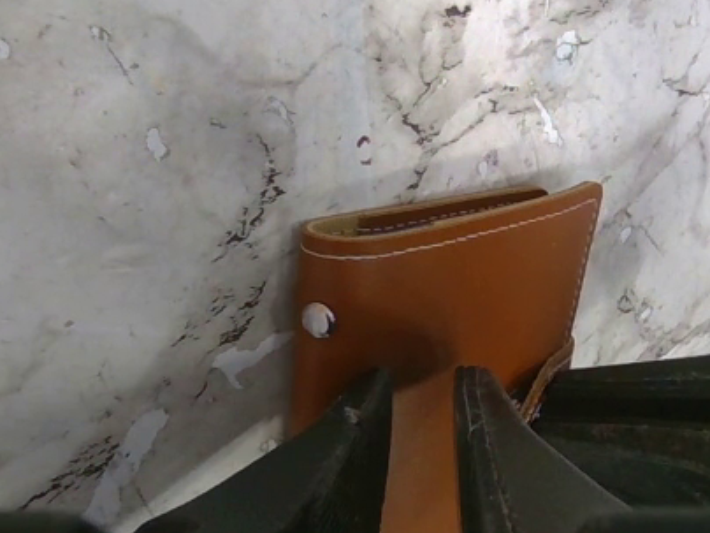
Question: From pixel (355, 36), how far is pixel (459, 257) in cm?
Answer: 4.5 cm

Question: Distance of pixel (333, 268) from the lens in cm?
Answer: 13.4 cm

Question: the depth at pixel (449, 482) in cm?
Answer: 17.1 cm

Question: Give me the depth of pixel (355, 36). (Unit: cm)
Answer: 13.1 cm

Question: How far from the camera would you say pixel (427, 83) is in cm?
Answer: 14.6 cm

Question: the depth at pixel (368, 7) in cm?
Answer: 13.0 cm

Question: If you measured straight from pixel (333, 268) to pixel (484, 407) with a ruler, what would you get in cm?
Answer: 3.7 cm

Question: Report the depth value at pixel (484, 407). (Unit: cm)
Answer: 11.5 cm

